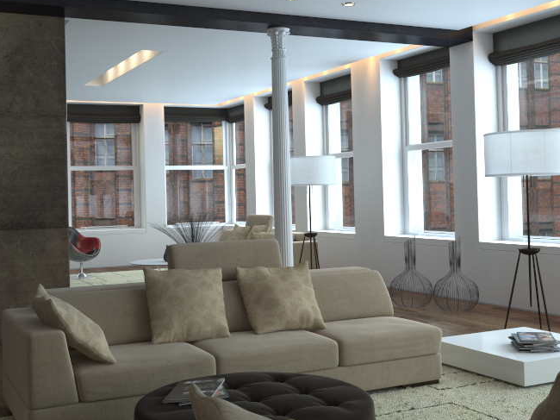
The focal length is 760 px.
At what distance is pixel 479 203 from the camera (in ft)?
27.9

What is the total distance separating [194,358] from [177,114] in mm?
10955

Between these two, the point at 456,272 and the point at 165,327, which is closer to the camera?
the point at 165,327

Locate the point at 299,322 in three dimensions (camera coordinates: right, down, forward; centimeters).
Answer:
(12, 70, 484)

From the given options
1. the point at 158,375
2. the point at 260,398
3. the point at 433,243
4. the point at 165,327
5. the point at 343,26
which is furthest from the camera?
the point at 433,243

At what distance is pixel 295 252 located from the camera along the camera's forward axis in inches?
414

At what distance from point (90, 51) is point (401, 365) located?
19.1ft

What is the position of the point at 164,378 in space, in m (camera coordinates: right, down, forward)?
(-0.61, 0.89, 4.08)

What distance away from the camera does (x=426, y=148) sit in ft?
32.1

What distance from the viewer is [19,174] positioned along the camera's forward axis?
6659mm

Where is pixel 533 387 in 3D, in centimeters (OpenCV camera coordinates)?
(156, 109, 481)

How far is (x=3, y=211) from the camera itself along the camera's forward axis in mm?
6601

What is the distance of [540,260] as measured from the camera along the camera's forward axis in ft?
25.3

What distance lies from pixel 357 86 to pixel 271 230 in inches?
102

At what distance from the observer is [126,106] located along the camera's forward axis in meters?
14.3

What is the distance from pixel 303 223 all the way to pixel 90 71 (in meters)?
4.02

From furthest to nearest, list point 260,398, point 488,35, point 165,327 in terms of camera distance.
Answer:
point 488,35 > point 165,327 > point 260,398

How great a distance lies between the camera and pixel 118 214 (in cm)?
1429

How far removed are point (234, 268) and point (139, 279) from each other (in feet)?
22.1

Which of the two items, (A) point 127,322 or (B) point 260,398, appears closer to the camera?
(B) point 260,398

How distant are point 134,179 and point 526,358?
1058 cm

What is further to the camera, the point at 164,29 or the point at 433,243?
the point at 433,243

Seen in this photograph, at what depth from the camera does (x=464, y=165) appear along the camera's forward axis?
8646mm
